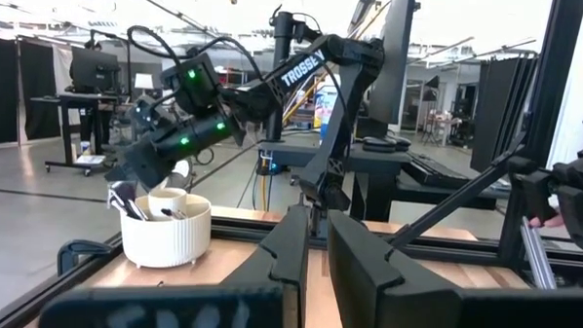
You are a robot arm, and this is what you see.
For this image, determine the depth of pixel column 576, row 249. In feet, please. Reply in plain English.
The camera is separated from pixel column 576, row 249 by 2.2 ft.
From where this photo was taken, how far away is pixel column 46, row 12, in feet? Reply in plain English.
Looking through the camera, pixel column 46, row 12 is about 15.0 ft away.
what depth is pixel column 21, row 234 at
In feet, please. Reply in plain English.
Pixel column 21, row 234 lies at roughly 7.6 ft from the camera.
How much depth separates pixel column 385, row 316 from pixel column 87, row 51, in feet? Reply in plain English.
Along the optical axis, pixel column 87, row 51 is offset behind pixel column 385, row 316 by 11.3 ft.
